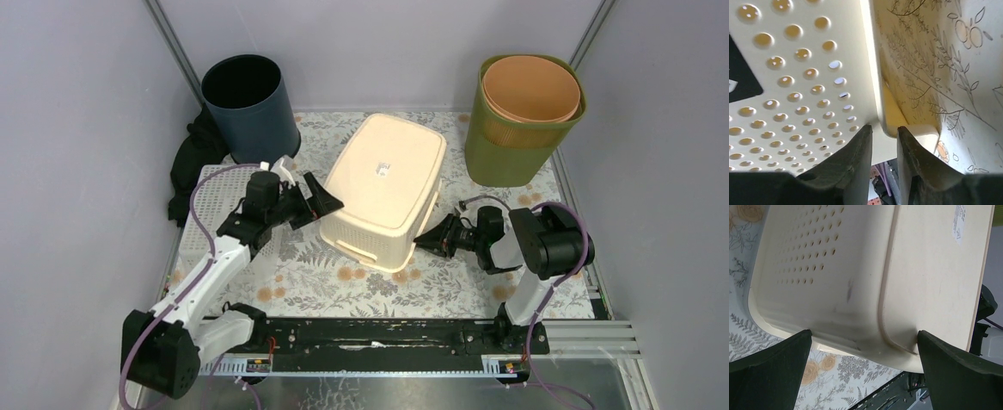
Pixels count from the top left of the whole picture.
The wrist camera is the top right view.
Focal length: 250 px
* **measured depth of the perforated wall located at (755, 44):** 11 cm
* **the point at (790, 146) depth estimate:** 16 cm
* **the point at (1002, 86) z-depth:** 9 cm
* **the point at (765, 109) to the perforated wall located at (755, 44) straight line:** 4 cm
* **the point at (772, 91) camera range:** 12 cm
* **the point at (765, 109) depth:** 13 cm
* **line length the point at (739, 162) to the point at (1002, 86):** 15 cm
